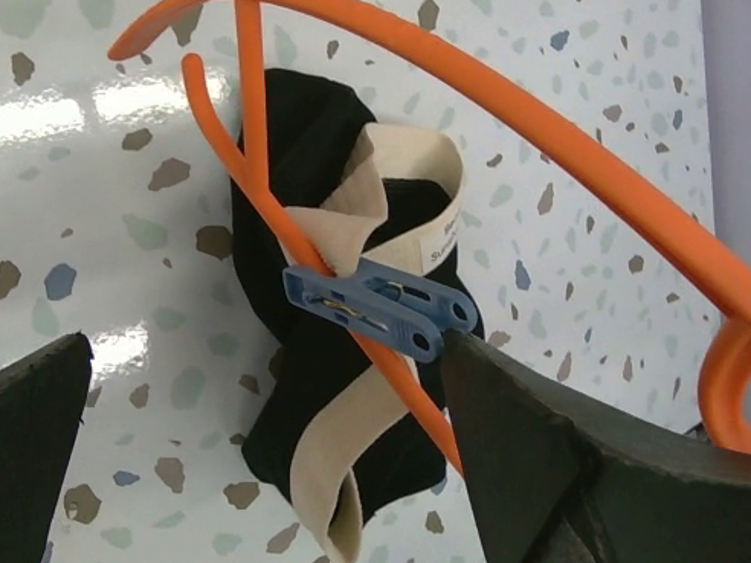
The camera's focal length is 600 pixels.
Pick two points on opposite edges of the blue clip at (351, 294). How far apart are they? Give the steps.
True size ≈ 4.8 cm
Opposite edges: (284, 270), (448, 329)
Apparent size = √((448 − 284)² + (329 − 270)²) = 174 px
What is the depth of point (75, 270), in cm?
25.1
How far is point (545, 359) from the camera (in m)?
0.402
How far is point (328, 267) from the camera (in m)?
0.170
